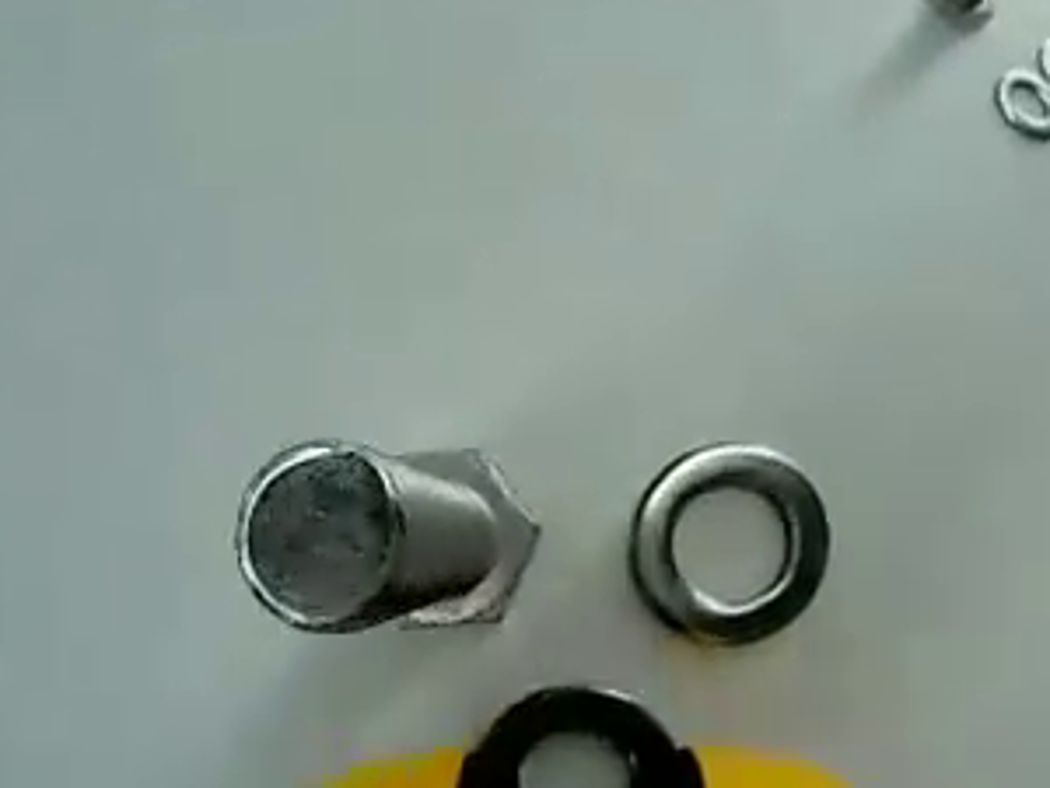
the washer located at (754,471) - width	3.5 centimeters
